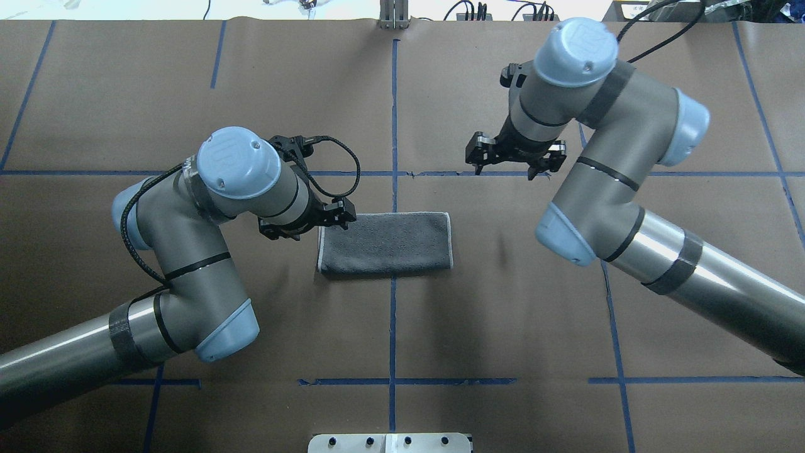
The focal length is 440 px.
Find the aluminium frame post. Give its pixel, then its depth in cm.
(394, 14), 99.1 cm
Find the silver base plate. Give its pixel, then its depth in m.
(321, 442), 0.709 m
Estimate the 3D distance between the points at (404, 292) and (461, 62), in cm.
54.1
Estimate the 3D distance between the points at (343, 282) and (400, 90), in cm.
44.4
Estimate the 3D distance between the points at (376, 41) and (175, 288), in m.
0.748
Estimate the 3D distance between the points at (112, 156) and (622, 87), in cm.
93.6
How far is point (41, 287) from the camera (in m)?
0.805
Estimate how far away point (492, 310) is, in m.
0.798
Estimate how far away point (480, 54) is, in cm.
101.1
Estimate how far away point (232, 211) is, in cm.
50.8
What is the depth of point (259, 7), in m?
1.190
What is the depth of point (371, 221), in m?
0.850
